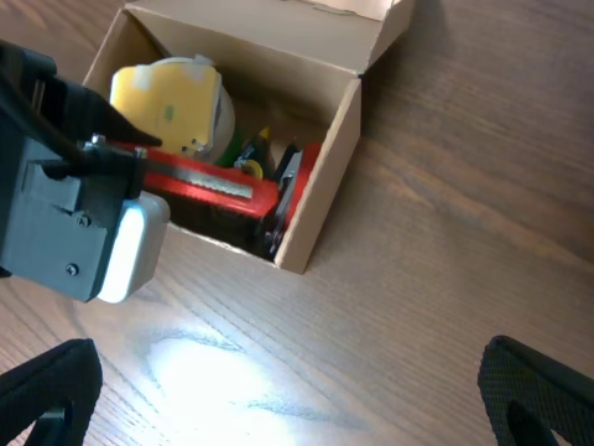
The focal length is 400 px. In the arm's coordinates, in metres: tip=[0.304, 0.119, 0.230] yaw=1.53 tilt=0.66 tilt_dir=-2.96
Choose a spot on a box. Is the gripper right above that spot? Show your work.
Box: pixel (292, 50)
Going straight down, the gripper lands at: (339, 327)
Error right in the image: about -0.020 m
Error up in the image: about 0.183 m
Image right, in the arm's axes = (cos(yaw), sin(yaw)) = (cos(1.53), sin(1.53)) = (0.041, 0.999)
Image up, in the arm's axes = (-sin(yaw), cos(yaw)) = (-0.999, 0.041)
Move = error right * image right + error up * image up = -0.020 * (0.041, 0.999) + 0.183 * (-0.999, 0.041) = (-0.184, -0.012) m
New position = tip + move = (0.304, 0.119) + (-0.184, -0.012) = (0.120, 0.107) m
Distance to move = sqrt((-0.184)^2 + (-0.012)^2) = 0.184 m
Lined up (within 0.02 m)? 0.184 >= 0.02, so no
